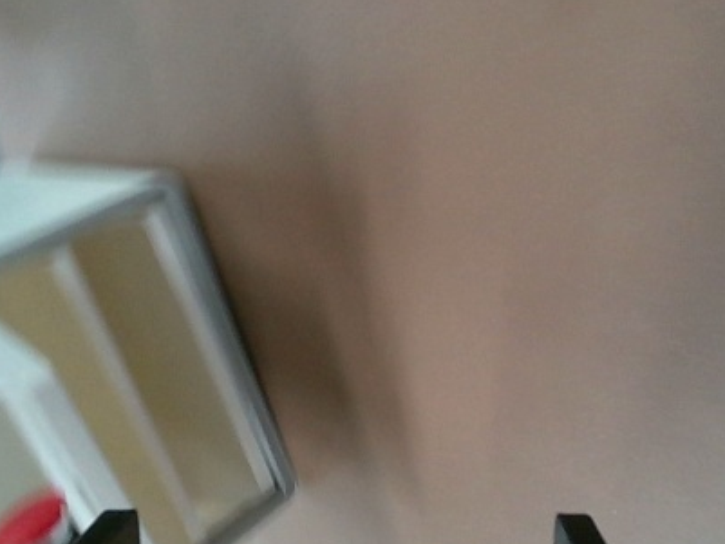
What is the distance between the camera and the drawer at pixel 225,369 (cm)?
52.1
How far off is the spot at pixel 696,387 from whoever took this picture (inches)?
9.3
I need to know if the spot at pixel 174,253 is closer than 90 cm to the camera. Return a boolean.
True
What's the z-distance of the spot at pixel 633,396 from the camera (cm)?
26.0
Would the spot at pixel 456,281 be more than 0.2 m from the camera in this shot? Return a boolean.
True
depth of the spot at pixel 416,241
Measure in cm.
31.5
